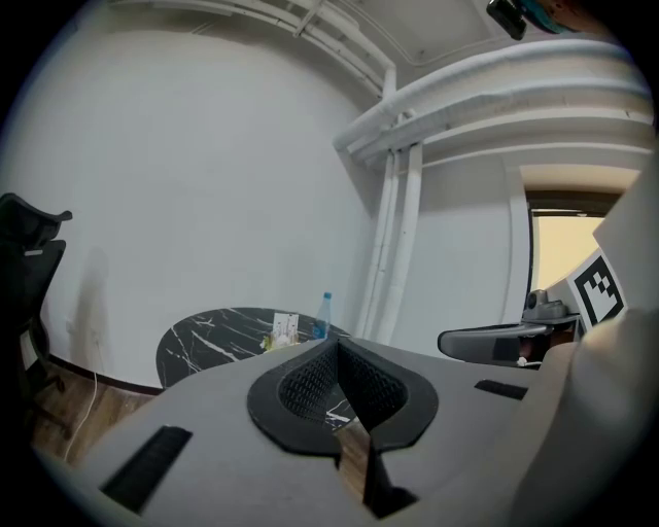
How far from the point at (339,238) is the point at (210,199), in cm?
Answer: 87.0 centimetres.
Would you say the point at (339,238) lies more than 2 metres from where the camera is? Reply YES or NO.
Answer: NO.
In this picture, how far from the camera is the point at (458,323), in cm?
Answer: 68.6 centimetres.
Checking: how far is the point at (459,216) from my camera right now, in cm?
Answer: 76.1 centimetres.
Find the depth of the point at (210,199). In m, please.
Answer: 0.675 metres.
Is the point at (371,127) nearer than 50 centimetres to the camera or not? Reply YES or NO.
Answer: NO.
